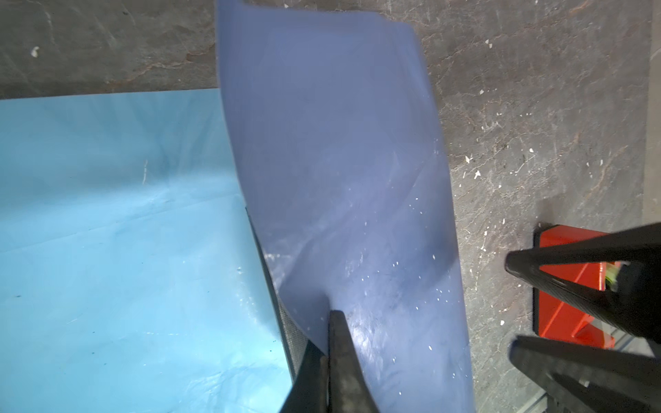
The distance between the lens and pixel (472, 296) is 0.29 metres.
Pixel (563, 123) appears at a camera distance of 0.34 metres.
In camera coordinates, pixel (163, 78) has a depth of 0.15 metres.
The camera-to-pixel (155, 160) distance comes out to 0.15 metres.
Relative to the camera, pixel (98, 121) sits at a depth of 0.14 metres.
